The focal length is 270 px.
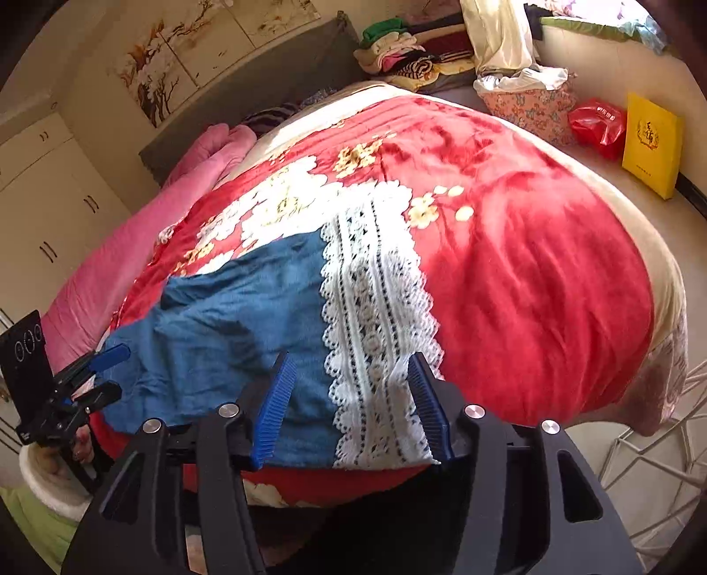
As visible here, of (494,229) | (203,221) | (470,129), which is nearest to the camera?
(494,229)

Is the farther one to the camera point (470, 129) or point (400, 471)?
point (470, 129)

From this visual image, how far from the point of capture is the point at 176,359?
0.236 meters

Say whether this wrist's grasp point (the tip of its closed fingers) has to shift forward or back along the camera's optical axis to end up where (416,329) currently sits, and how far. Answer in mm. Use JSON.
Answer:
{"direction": "forward", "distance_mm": 29}

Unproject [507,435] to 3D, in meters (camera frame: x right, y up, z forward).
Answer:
(0.047, -0.044, 0.064)

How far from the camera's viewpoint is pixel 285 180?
0.459 meters

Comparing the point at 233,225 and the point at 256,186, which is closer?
the point at 233,225

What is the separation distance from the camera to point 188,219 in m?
0.711

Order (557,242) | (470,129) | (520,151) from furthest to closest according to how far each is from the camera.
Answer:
(470,129), (520,151), (557,242)

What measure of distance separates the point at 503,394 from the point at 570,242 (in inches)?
4.58

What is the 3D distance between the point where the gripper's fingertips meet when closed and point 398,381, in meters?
0.030

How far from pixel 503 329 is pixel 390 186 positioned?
200 millimetres

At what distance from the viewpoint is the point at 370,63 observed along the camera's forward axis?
4.324 feet

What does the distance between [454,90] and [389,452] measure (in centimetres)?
171.2

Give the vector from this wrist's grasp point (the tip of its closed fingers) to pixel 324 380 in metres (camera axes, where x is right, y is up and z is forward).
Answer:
(-0.019, -0.021, 0.038)

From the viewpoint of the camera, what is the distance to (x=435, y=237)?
0.206 meters

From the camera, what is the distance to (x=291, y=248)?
245mm

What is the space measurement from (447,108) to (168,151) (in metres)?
2.470

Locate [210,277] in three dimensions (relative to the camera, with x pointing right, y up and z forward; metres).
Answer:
(-0.161, 0.016, 0.280)

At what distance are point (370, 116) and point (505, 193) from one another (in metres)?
0.476

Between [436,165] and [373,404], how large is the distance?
251 millimetres

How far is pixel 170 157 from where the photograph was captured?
1.817m

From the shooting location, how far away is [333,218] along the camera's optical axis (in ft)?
0.764

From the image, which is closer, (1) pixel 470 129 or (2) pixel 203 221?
(1) pixel 470 129

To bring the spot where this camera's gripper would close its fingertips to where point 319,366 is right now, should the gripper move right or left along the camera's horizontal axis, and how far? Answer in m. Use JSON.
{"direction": "left", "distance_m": 0.022}

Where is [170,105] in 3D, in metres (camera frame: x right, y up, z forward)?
(-1.658, 1.700, 1.625)

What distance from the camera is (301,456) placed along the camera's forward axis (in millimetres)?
154
